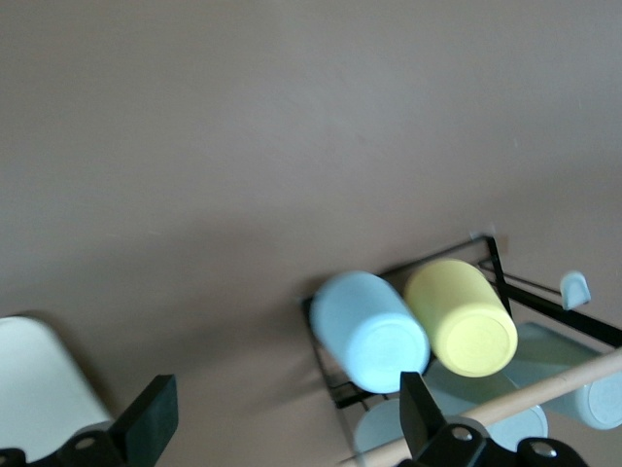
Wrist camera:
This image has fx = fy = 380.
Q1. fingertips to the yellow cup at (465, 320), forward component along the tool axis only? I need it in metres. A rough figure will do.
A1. Along where the gripper points, the separation between its tips and the yellow cup at (465, 320) is 0.10 meters.

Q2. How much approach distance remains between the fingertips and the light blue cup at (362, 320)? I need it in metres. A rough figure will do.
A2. Projected onto the approach axis, the distance from the fingertips to the light blue cup at (362, 320) comes to 0.09 meters.

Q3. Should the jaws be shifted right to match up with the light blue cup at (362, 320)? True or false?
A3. true

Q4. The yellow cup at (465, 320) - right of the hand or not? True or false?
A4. true

